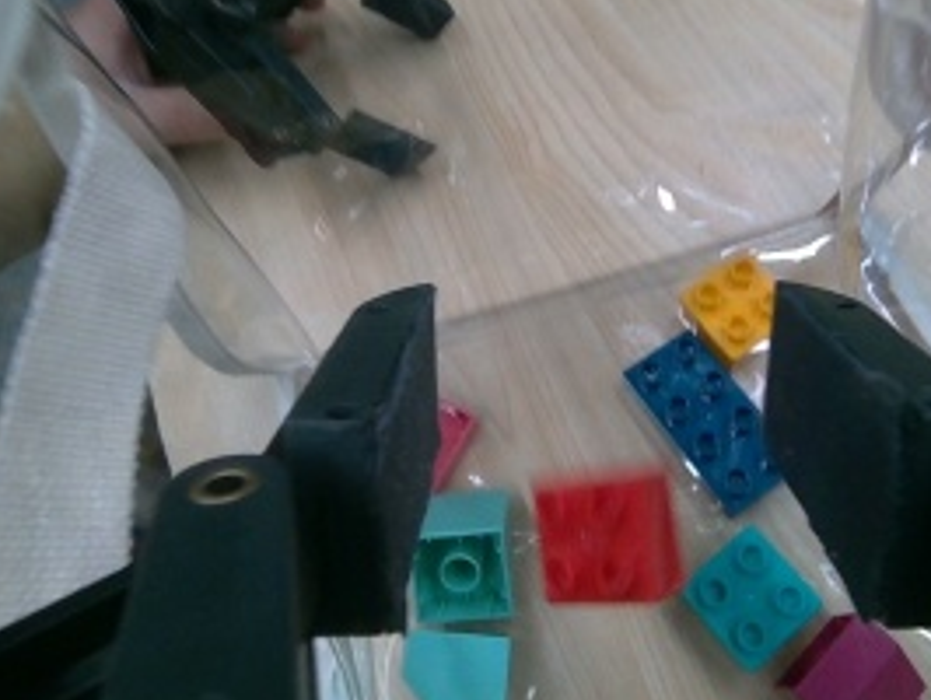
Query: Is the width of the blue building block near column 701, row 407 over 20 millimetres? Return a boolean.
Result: true
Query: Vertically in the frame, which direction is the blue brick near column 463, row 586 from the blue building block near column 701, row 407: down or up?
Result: down
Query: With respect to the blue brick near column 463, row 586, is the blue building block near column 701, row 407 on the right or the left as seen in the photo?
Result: right
